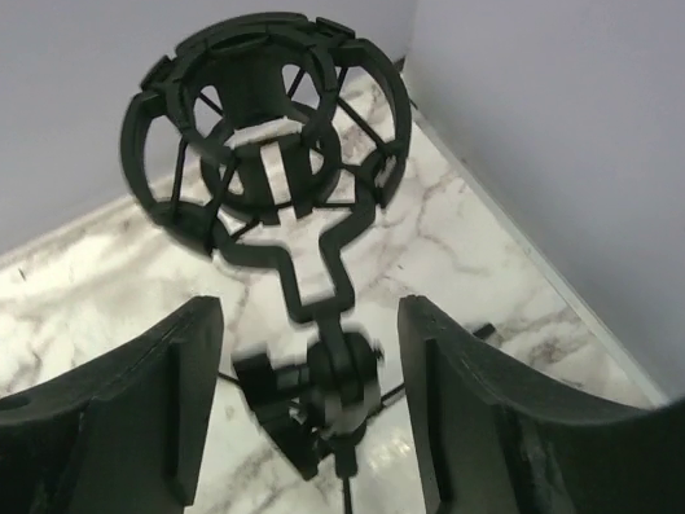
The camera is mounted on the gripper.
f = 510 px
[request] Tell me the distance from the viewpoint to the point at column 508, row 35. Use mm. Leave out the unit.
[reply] 322
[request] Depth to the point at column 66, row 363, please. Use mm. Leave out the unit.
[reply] 317
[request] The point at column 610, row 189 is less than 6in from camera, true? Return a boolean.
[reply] False
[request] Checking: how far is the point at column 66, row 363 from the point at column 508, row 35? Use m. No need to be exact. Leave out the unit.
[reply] 0.35
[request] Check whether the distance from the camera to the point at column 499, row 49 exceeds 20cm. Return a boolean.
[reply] True
